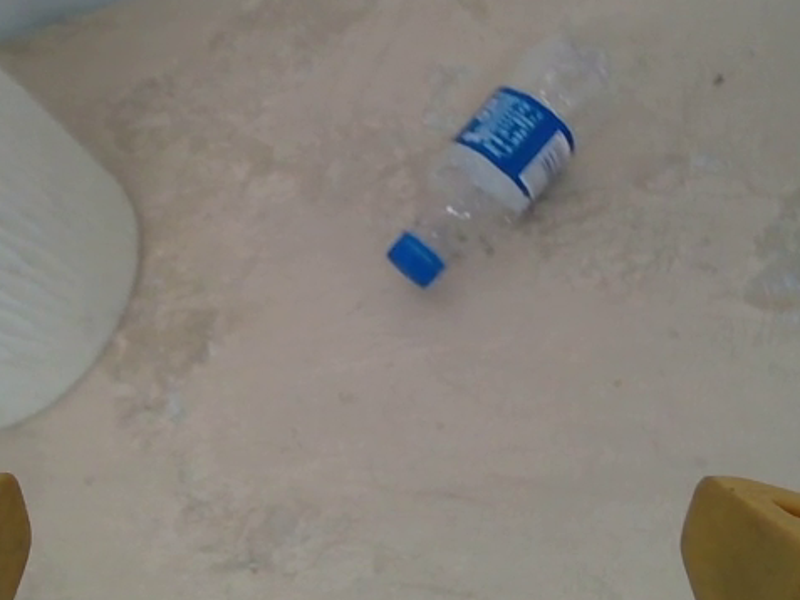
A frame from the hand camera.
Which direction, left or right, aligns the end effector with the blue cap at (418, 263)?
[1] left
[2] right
[2]
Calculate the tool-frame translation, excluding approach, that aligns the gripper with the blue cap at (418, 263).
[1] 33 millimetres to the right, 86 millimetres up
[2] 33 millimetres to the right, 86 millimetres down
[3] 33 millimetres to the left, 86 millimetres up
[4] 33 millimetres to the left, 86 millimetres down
[2]
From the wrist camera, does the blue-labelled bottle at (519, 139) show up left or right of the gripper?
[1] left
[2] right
[2]
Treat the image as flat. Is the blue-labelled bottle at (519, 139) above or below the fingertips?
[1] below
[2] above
[2]
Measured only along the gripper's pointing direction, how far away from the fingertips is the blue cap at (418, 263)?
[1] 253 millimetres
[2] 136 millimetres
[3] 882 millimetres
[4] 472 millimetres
[1]
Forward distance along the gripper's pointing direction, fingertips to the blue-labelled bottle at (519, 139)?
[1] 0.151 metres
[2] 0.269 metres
[2]
